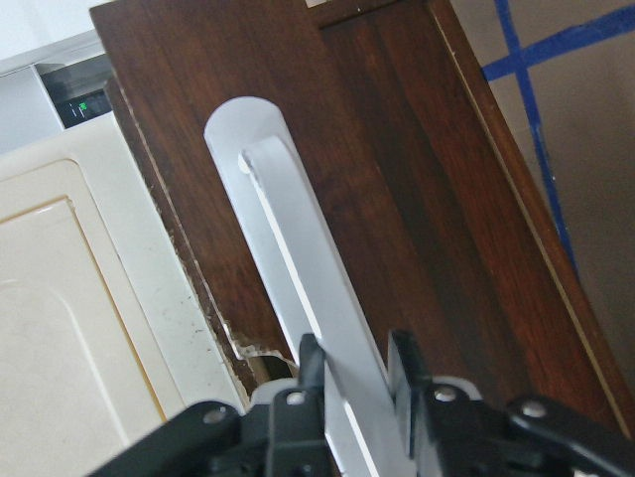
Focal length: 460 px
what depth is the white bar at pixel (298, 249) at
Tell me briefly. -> The z-distance from the camera to the white bar at pixel (298, 249) is 138 millimeters.
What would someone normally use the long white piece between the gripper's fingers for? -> Pulling a door open
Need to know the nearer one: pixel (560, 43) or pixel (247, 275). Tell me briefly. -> Between pixel (560, 43) and pixel (247, 275), the lens is nearest to pixel (247, 275).
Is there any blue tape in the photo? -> Yes, strips of blue tape cross each other in the upper right.
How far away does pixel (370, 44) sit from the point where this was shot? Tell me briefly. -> Pixel (370, 44) sits 273 millimeters from the camera.
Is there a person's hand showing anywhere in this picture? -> No, there is no human hand in the picture.
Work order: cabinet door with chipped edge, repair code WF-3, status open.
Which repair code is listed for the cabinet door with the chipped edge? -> WF-3
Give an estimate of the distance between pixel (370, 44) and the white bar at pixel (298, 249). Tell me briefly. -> From pixel (370, 44) to the white bar at pixel (298, 249) it is 182 millimeters.
